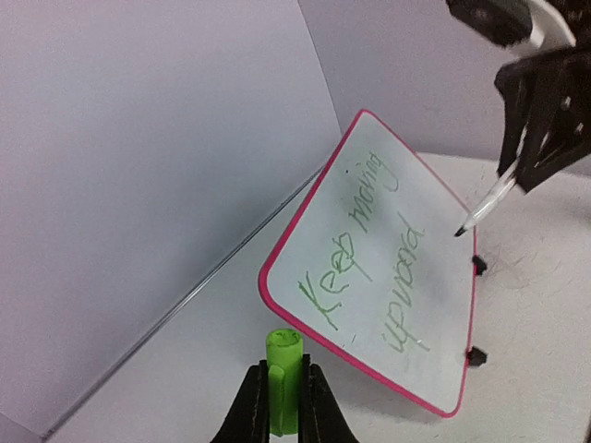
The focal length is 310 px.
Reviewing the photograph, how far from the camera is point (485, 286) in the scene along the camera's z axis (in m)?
0.408

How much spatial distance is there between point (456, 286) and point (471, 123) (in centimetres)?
47.6

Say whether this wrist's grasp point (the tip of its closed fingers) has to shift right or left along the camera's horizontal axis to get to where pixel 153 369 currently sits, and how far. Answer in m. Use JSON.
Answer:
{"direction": "left", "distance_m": 0.247}

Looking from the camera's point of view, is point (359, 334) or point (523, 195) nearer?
point (359, 334)

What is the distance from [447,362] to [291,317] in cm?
20.7

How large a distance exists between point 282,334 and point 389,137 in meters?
0.413

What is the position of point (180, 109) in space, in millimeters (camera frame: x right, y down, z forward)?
(-217, -215, 588)

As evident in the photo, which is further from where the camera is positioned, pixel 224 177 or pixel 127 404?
pixel 224 177

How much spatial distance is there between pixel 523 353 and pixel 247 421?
420mm

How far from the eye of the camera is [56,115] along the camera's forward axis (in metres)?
0.421

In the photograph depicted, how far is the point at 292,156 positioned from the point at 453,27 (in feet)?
1.709

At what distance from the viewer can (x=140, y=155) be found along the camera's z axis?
55.0cm

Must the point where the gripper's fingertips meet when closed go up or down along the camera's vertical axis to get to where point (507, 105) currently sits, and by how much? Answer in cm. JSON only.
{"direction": "up", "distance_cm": 12.7}

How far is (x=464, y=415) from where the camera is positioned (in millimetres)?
282

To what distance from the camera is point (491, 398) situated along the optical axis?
282 millimetres

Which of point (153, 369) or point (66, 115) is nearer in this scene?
point (66, 115)

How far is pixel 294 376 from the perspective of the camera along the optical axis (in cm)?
8.3

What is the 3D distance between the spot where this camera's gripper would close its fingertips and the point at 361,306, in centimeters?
19.2

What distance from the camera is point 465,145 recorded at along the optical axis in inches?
27.16

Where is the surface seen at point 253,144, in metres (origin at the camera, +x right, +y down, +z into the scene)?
(-0.082, -0.169, 0.732)

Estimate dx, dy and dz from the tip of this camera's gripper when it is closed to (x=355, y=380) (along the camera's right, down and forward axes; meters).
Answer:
(0.090, 0.169, 0.282)

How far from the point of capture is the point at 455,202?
0.462 meters

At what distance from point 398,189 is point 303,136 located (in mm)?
501

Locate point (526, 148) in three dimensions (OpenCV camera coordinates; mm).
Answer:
(142, -40, 146)

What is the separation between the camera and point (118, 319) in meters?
0.568

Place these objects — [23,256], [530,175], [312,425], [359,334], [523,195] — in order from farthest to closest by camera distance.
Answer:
1. [523,195]
2. [23,256]
3. [359,334]
4. [530,175]
5. [312,425]

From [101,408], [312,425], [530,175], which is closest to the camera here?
[312,425]
